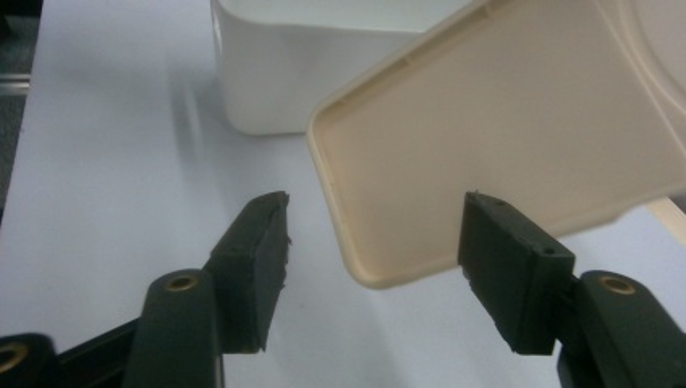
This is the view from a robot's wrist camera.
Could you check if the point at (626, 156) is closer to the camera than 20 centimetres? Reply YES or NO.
YES.
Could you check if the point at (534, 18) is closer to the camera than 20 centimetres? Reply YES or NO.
YES.
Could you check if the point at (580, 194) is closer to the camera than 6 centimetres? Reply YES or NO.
NO.
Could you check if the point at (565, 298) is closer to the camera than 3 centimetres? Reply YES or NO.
NO.
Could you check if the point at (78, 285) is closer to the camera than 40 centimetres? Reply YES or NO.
YES.
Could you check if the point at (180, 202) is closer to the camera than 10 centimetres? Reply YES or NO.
NO.
